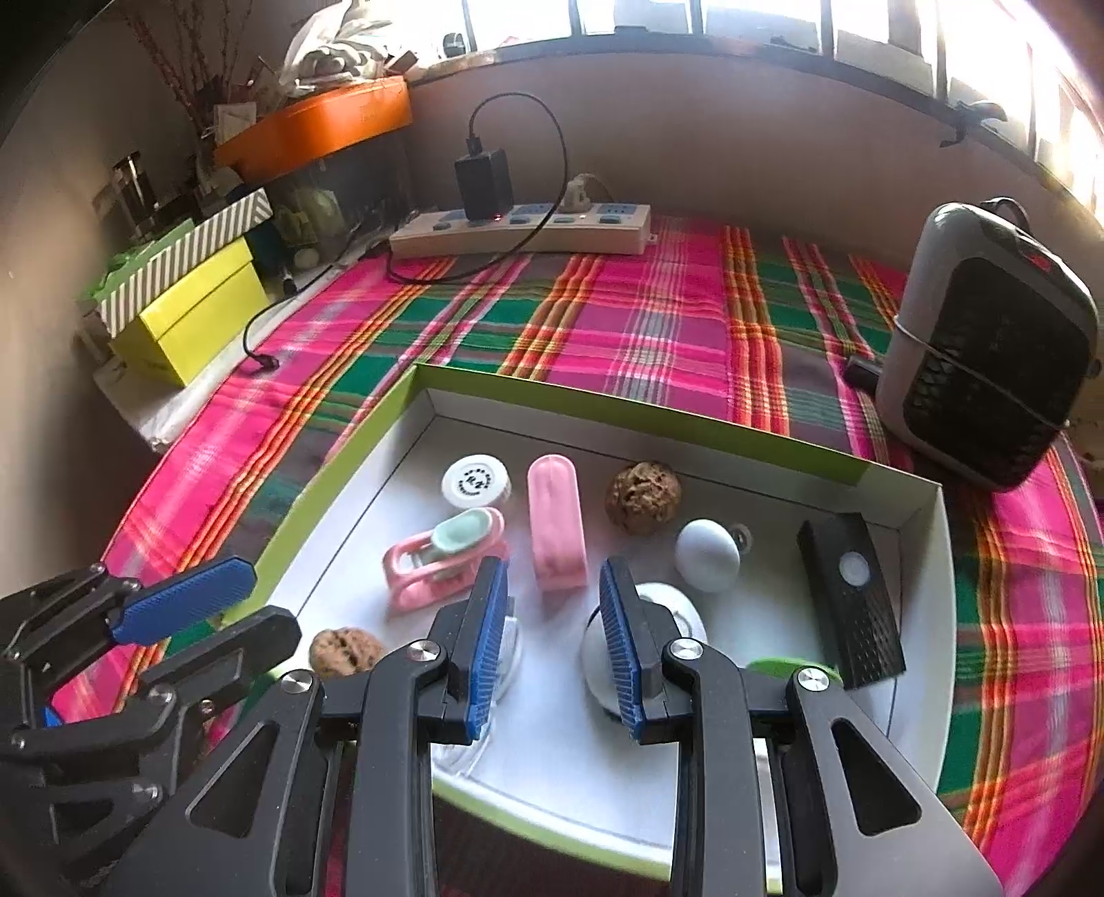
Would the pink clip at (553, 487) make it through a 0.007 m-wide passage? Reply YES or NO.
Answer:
NO
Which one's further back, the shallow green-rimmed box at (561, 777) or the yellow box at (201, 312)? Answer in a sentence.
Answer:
Ranking the shallow green-rimmed box at (561, 777) and the yellow box at (201, 312) by depth, the farther comes out as the yellow box.
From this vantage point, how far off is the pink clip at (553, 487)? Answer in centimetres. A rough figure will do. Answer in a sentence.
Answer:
The pink clip at (553, 487) has a depth from the camera of 15 cm.
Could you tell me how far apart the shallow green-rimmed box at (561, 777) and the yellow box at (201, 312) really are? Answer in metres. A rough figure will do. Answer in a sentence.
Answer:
The Euclidean distance from the shallow green-rimmed box at (561, 777) to the yellow box at (201, 312) measures 0.48 m.
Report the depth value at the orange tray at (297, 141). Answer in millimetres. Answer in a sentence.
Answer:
From the lens, the orange tray at (297, 141) is about 297 mm away.
